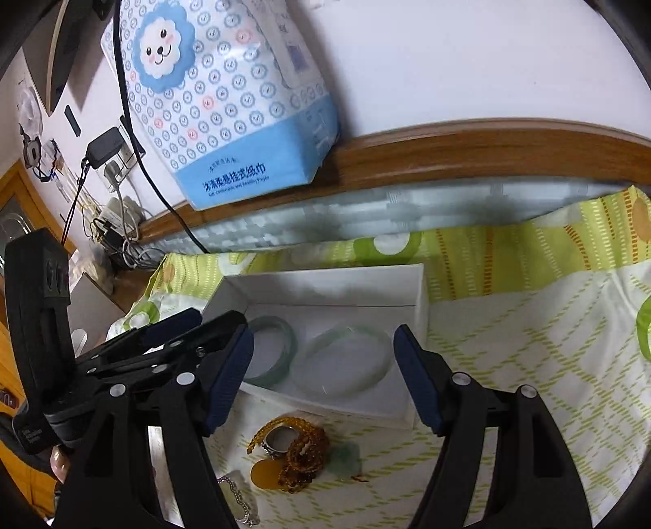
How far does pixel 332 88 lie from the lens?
6.93 inches

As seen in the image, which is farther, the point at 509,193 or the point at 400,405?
the point at 509,193

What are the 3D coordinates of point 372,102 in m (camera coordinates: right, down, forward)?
(0.042, -0.138, 0.175)

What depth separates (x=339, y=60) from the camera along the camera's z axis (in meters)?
0.154

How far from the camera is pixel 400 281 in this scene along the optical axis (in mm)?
162

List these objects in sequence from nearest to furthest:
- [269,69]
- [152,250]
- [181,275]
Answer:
1. [269,69]
2. [181,275]
3. [152,250]

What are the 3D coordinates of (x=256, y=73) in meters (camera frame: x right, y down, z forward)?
(-0.040, -0.117, 0.114)

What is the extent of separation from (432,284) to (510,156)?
11.8 centimetres

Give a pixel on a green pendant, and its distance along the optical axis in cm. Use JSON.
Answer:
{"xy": [344, 460], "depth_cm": 12.0}

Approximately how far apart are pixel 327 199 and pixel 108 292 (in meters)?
0.806

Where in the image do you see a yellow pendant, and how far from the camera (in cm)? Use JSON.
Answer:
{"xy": [265, 474], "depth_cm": 12.1}

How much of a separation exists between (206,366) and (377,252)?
0.576 feet

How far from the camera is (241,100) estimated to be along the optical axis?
129 millimetres

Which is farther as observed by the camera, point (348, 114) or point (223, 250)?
point (223, 250)

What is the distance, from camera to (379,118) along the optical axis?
0.184 meters

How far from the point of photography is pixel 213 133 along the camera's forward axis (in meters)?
0.154

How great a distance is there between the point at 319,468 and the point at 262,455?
4.8cm

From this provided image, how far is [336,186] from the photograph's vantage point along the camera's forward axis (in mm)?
206

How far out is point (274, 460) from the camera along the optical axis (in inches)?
5.05

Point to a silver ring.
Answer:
(279, 442)

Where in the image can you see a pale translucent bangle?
(346,360)
